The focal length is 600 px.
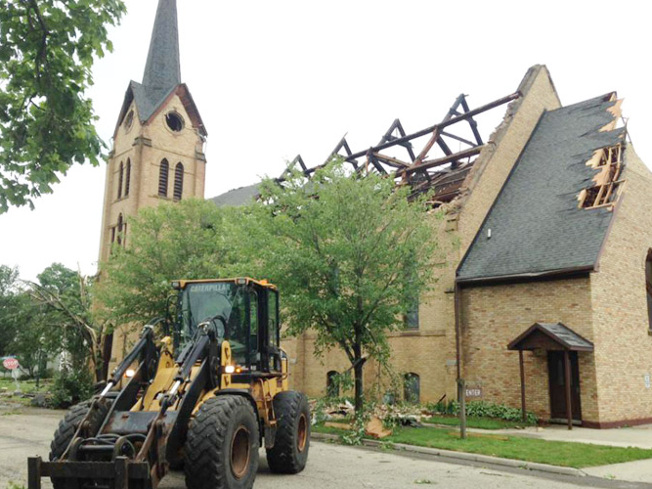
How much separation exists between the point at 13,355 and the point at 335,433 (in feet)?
161

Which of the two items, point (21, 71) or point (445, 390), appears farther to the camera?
point (445, 390)

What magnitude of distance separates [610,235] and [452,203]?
18.2 ft

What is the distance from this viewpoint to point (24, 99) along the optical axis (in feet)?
25.4

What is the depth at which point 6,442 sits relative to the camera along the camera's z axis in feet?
43.5

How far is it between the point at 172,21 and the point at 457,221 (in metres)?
35.3

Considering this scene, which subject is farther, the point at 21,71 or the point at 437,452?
the point at 437,452

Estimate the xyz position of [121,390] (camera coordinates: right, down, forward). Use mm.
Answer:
(-2683, 1920, 7931)

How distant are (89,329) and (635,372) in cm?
2290

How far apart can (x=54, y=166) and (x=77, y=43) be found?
1.58 m

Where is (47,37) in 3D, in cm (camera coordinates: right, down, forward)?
(-346, -257, 750)

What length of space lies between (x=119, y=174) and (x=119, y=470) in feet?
136

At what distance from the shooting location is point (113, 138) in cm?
4668

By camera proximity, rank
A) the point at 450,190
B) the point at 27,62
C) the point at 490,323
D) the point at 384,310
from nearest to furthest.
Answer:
the point at 27,62 → the point at 384,310 → the point at 490,323 → the point at 450,190

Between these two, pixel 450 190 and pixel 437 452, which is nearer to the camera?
pixel 437 452

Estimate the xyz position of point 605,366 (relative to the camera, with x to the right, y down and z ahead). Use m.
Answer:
(8.26, 3.60, 17.71)

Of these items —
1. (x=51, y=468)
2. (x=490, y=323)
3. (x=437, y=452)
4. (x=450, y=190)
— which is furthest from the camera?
(x=450, y=190)

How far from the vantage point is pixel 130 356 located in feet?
26.9

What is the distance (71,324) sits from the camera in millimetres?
29613

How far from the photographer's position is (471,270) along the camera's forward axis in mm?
21002

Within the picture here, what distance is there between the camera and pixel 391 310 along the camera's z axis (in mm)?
16266

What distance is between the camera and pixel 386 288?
16579mm

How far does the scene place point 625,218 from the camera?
19849 millimetres
